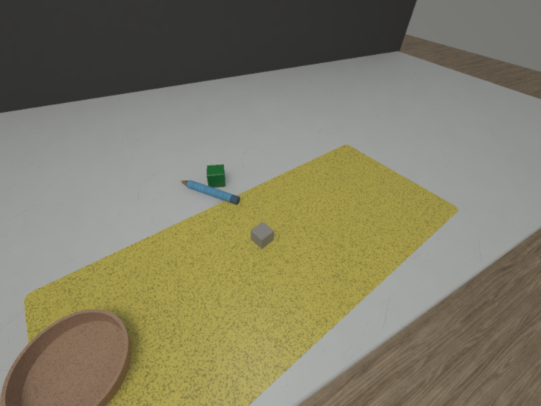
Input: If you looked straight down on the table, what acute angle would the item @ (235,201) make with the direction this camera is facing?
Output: approx. 68°
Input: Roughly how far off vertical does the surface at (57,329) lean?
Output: approx. 8°
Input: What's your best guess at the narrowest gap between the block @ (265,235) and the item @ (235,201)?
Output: approx. 7 centimetres
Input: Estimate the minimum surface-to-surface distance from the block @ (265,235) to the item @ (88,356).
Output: approx. 18 centimetres
